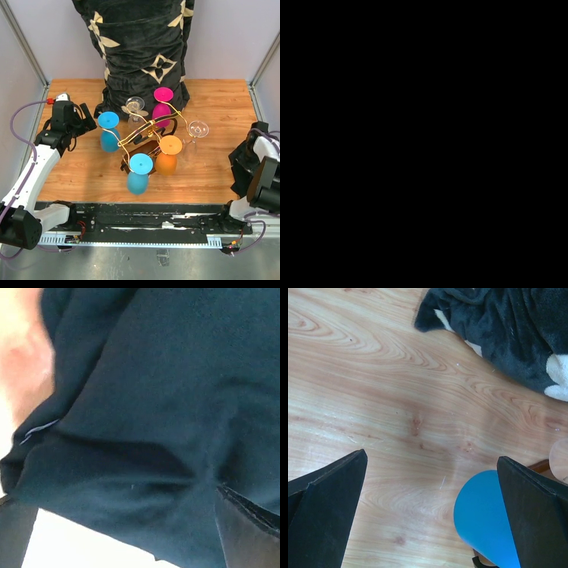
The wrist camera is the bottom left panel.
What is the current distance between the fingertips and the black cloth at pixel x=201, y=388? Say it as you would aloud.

six centimetres

